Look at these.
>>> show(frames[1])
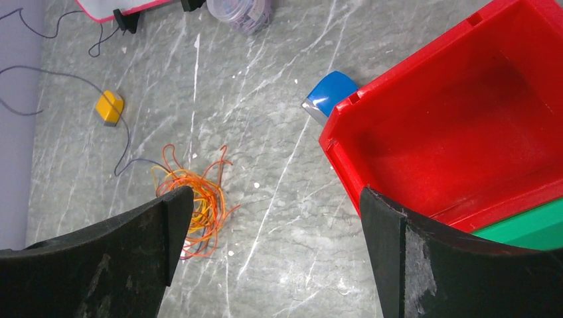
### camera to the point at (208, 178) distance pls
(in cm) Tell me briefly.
38.7 cm.

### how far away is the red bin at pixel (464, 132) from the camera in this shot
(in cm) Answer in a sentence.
That's 24.6 cm.

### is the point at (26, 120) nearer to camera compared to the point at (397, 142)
no

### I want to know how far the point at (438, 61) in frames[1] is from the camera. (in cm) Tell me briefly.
Roughly 20.2 cm.

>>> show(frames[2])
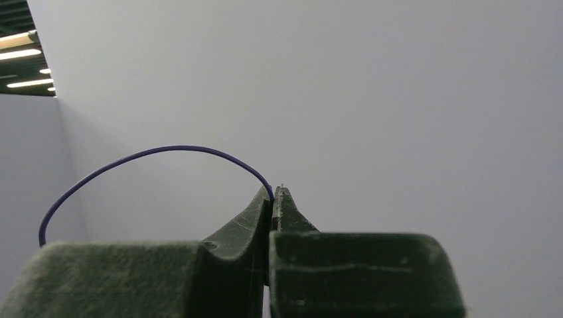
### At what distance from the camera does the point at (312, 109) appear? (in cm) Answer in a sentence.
The point at (312, 109) sits about 59.0 cm away.

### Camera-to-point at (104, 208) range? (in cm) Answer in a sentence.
That's 79.8 cm.

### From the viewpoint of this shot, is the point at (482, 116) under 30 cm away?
no

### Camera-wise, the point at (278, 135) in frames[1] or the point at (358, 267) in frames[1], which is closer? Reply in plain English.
The point at (358, 267) in frames[1], by the look of it.

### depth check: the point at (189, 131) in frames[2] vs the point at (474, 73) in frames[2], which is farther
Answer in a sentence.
The more distant is the point at (189, 131) in frames[2].

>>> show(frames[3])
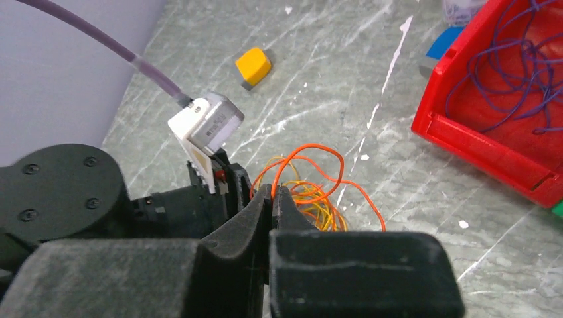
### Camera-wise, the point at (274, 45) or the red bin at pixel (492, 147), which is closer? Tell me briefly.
The red bin at pixel (492, 147).

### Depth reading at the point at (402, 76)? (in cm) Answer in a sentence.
The camera is 32.1 cm from the point at (402, 76).

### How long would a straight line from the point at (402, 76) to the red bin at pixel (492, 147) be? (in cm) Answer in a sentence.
I get 13.0 cm.

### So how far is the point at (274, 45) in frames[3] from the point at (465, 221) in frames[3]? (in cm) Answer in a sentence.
It comes to 33.2 cm.

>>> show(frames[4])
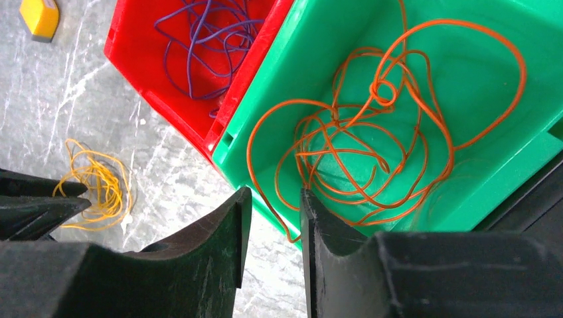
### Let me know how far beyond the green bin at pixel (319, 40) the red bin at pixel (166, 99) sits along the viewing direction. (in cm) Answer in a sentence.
It's 8.5 cm deeper.

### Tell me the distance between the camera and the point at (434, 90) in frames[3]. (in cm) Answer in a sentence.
It's 23.8 cm away.

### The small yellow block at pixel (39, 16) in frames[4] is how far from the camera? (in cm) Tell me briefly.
Depth: 34.5 cm.

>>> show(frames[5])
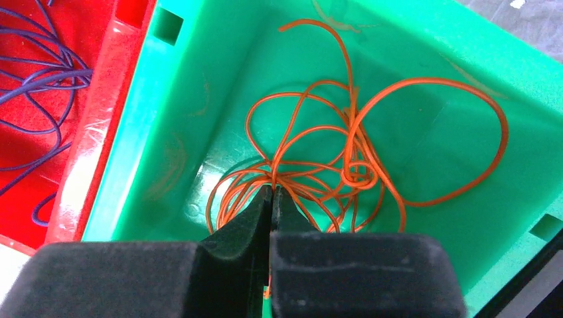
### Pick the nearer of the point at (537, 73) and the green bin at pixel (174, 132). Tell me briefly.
The point at (537, 73).

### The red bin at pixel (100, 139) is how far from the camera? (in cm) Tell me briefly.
Looks like 7.7 cm.

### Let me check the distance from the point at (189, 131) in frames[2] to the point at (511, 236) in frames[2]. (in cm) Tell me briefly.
~69.6 cm

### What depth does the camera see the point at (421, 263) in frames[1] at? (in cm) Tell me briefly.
Roughly 8.0 cm.

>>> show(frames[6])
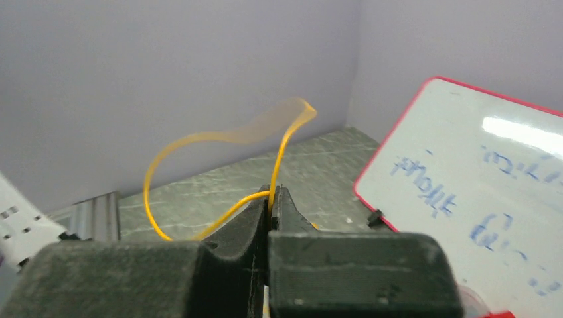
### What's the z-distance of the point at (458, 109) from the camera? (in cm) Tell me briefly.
Approximately 52.4 cm.

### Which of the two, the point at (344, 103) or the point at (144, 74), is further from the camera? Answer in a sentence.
The point at (344, 103) is the more distant one.

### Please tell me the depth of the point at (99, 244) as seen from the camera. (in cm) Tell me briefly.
Roughly 3.3 cm.

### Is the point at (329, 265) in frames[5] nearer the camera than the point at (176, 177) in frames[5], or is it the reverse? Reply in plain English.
The point at (329, 265) in frames[5], by the look of it.

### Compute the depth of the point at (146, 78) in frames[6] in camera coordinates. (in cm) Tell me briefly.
Around 60.3 cm.

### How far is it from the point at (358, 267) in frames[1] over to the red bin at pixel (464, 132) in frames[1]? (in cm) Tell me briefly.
Around 16.0 cm, point to point.

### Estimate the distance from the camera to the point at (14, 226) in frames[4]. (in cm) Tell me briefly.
Somewhere near 29.7 cm.

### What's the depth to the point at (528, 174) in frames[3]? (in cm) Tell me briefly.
Close to 21.4 cm.

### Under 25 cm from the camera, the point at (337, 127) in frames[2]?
no

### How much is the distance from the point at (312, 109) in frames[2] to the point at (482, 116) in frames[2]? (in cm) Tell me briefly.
31.2 cm

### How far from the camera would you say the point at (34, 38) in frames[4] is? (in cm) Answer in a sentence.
I'd estimate 36.0 cm.

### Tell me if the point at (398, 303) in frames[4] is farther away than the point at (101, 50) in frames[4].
no

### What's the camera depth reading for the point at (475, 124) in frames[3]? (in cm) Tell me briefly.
About 27.2 cm.

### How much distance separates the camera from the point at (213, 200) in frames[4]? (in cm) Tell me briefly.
Estimated at 28.1 cm.

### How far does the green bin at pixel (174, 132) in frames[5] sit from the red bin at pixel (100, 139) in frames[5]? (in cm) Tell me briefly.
roughly 1.9 cm

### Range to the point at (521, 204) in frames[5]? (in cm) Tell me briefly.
Depth: 8.1 cm.

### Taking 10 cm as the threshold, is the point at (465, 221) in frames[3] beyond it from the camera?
yes

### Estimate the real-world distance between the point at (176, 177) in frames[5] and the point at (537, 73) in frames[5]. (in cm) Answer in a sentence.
It comes to 12.1 cm.

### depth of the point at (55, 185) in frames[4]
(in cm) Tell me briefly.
Estimated at 33.4 cm.

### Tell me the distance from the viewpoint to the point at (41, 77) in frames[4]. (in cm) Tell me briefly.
40.2 cm from the camera.

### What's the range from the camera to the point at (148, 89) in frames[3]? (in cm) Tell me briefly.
54.5 cm, roughly.

